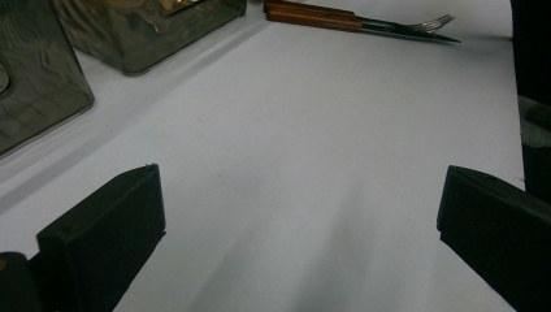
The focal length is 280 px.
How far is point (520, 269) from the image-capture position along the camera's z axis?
62 mm

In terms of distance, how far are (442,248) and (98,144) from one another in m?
0.202

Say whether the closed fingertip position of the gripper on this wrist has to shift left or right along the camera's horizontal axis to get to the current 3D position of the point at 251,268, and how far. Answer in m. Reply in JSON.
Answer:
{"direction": "left", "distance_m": 0.021}

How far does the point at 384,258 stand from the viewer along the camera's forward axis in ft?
0.467

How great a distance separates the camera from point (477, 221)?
7.1cm

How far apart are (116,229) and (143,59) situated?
17.3 cm

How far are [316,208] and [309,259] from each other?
1.13 inches

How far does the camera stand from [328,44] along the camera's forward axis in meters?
0.274

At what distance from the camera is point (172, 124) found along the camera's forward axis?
7.19 inches

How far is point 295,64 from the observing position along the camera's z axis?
24.5 centimetres

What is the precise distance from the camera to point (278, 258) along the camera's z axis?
136mm

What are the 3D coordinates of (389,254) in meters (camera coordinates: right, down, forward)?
(0.058, 0.050, 0.144)

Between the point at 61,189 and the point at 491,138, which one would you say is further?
the point at 491,138

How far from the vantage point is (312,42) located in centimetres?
27.4

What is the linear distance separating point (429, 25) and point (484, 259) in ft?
1.110

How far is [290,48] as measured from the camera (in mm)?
261

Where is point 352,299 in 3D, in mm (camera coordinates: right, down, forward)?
(35, 65, 128)

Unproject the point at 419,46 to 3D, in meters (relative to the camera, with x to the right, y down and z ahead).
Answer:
(0.152, -0.116, 0.297)

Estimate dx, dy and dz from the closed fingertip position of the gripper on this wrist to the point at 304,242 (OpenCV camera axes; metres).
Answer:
(0.005, 0.036, 0.029)

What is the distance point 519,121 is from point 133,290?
299 millimetres

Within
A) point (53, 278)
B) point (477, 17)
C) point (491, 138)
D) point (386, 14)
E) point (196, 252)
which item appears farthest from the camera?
point (477, 17)

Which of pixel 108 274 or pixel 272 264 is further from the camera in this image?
pixel 272 264

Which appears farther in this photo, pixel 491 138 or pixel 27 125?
pixel 491 138

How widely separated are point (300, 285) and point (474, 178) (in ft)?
0.286

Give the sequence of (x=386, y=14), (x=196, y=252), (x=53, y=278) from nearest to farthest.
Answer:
1. (x=53, y=278)
2. (x=196, y=252)
3. (x=386, y=14)

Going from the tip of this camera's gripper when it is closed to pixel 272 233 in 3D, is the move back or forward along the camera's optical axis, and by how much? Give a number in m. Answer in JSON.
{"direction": "forward", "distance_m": 0.030}

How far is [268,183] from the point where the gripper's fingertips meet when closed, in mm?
51
